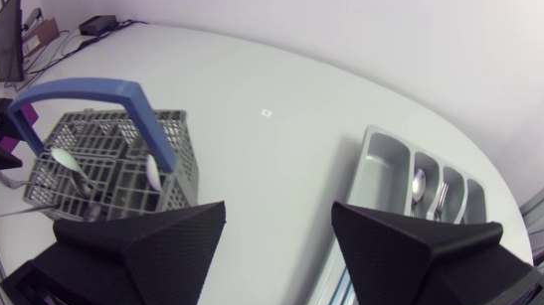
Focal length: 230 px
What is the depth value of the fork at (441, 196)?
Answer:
31.7 cm or so.
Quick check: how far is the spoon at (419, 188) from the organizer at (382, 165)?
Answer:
~8.0 cm
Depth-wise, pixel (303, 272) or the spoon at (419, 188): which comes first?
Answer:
Pixel (303, 272) sits closer.
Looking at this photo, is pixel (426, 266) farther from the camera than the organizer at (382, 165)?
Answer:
No
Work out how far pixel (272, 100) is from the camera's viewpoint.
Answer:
Maybe 44.9 cm.
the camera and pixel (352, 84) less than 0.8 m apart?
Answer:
Yes
